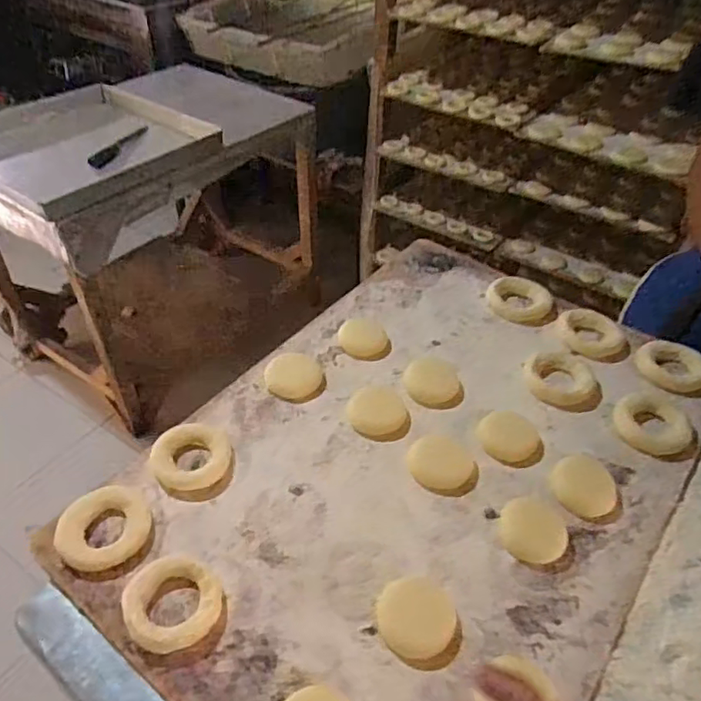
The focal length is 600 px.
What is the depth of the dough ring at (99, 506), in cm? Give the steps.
Endpoints: (54, 529), (151, 528)
Actual size ≈ 8.1 cm
Size in the image = √((151 − 54)² + (529 − 528)²) = 97 px
Depth = focal length × actual size ÷ size in the image = 600 × 8.1 ÷ 97 = 50.1 cm
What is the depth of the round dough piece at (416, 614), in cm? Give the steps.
Endpoints: (416, 577), (416, 660)
Actual size ≈ 6.5 cm
Size in the image = 660 − 577 = 83 px
Depth = focal length × actual size ÷ size in the image = 600 × 6.5 ÷ 83 = 47.0 cm
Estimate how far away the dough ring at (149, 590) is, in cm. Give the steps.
Endpoints: (121, 605), (223, 605)
Actual size ≈ 8.0 cm
Size in the image = 223 − 121 = 102 px
Depth = focal length × actual size ÷ size in the image = 600 × 8.0 ÷ 102 = 47.1 cm
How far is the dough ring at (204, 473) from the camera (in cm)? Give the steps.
Endpoints: (148, 458), (232, 458)
Actual size ≈ 7.9 cm
Size in the image = 232 − 148 = 84 px
Depth = focal length × actual size ÷ size in the image = 600 × 7.9 ÷ 84 = 56.4 cm
